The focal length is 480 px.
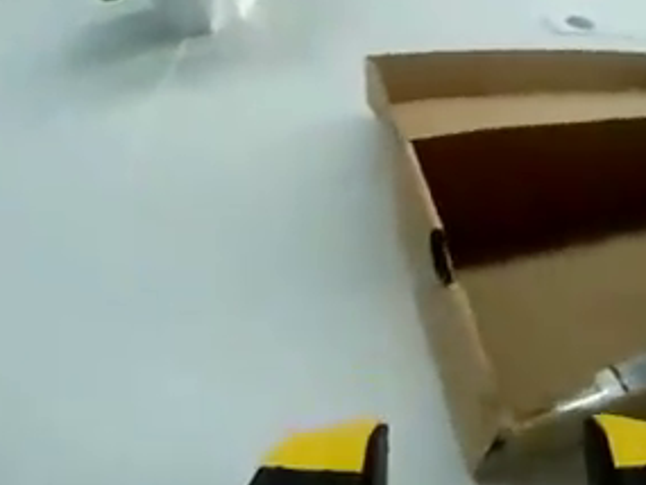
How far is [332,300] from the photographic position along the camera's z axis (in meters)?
0.287

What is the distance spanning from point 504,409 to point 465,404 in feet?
0.159

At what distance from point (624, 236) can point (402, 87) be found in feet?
0.686

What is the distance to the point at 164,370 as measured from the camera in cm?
27.1

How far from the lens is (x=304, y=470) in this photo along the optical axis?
8.8 centimetres

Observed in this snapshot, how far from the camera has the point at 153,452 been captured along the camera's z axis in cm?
24.0

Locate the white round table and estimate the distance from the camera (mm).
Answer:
[91,261], 333 mm

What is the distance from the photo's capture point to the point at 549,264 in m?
0.275

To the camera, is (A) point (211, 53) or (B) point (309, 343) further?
(A) point (211, 53)

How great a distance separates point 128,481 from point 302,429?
0.110 m

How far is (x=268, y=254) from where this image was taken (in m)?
0.316

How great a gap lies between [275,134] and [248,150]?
2.7 centimetres

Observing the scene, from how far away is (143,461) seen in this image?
237 mm

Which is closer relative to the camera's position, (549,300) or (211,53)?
(549,300)

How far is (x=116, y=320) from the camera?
0.298 metres

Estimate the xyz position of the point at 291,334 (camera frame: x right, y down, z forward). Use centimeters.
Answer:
(-2.0, 5.2, 27.6)

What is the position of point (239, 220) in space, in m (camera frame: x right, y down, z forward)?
(-0.060, -0.014, 0.337)
